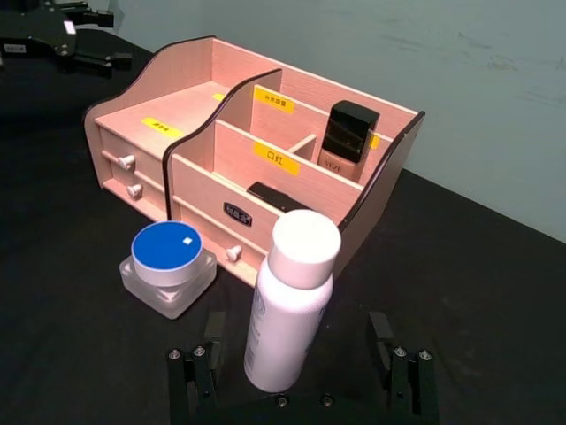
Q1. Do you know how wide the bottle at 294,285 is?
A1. 3.9 centimetres

